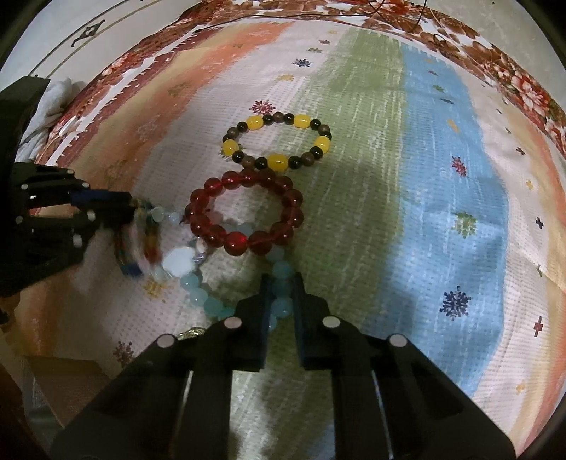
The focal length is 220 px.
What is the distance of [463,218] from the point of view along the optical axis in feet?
0.393

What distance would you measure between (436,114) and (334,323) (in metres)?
0.238

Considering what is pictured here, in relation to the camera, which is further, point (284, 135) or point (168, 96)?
point (168, 96)

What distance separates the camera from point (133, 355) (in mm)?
103

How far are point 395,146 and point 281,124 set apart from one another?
0.099 m

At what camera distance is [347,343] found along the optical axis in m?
0.065

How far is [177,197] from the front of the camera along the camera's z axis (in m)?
0.149

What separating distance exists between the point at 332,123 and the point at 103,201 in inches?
7.72

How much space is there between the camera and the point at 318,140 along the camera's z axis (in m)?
0.152

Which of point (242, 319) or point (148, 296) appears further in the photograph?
point (148, 296)

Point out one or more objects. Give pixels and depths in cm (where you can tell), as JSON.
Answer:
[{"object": "yellow-and-dark-brown bead bracelet", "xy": [278, 141]}, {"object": "white charm", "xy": [178, 262], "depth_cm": 11.8}, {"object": "dark red translucent bead bracelet", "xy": [244, 212]}]

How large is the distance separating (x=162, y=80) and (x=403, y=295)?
1.319ft

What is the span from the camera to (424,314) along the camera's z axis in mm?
104

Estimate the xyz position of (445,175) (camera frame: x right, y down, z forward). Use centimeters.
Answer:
(13.3, -4.3, 13.8)

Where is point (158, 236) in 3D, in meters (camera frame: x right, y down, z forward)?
(-0.088, 0.006, 0.136)

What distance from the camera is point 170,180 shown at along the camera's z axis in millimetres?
157

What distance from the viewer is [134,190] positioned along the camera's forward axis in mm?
157

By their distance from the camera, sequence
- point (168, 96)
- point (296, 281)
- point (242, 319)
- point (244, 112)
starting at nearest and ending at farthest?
point (242, 319) → point (296, 281) → point (244, 112) → point (168, 96)
